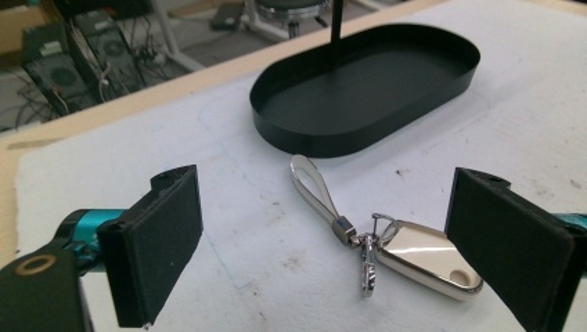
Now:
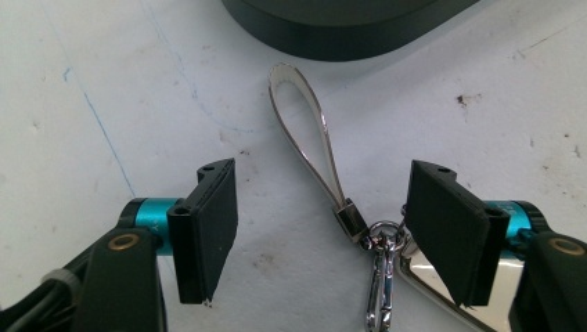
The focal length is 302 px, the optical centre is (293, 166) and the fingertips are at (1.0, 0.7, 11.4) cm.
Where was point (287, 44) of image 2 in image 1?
[299, 148]
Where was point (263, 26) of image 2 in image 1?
[285, 140]
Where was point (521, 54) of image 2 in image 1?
[425, 151]
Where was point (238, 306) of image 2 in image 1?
[275, 292]
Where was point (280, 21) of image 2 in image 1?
[294, 135]
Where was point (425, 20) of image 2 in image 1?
[374, 134]
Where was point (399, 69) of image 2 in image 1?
[362, 161]
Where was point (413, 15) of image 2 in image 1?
[368, 130]
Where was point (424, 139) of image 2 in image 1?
[381, 191]
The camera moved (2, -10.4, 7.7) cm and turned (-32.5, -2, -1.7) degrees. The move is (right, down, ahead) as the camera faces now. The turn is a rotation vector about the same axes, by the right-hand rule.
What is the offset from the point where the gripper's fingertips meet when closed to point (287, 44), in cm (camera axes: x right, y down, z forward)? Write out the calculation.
Match in image 1: (299, 148)
Lens distortion: small
Without the rotation = (299, 148) rotated by (32.5, 2, 1.7) degrees = (316, -52)
Disparity in y = -52 − 44 = -96 px
Pixels from centre = -52 − 166 = -218 px
Depth = (focal length × move down − pixels from centre × move ahead) / disparity = (302 × (-10.4) − (-218) × 7.7) / (-96) = (-3140.8 − (-1678.6)) / (-96) = -1462.2 / (-96) = 15.2 cm
Right of the camera = (x − centre x) × depth / focal length = (287 − 293) × 15.2 / 302 = -0.3 cm
Down from the camera = (y − centre y) × depth / focal length = (44 − 166) × 15.2 / 302 = -6.1 cm
Offset = (right, down, depth) − fingertips = (-0.3, -6.1, 15.2) − (1.0, 0.7, 11.4) = (-1.3, -6.8, 3.8) cm
Is that point where the fingertips would close? no
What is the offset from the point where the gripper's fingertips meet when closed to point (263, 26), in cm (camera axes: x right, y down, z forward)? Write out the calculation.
Match in image 1: (285, 140)
Lens distortion: small
Without the rotation = (285, 140) rotated by (32.5, 2, 1.7) degrees = (299, -65)
Disparity in y = -65 − 26 = -91 px
Pixels from centre = -65 − 166 = -231 px
Depth = (focal length × move down − pixels from centre × move ahead) / disparity = (302 × (-10.4) − (-231) × 7.7) / (-91) = (-3140.8 − (-1778.7)) / (-91) = -1362.1 / (-91) = 15.0 cm
Right of the camera = (x − centre x) × depth / focal length = (263 − 293) × 15.0 / 302 = -1.5 cm
Down from the camera = (y − centre y) × depth / focal length = (26 − 166) × 15.0 / 302 = -7.0 cm
Offset = (right, down, depth) − fingertips = (-1.5, -7.0, 15.0) − (1.0, 0.7, 11.4) = (-2.5, -7.7, 3.6) cm
Is that point where the fingertips would close? no
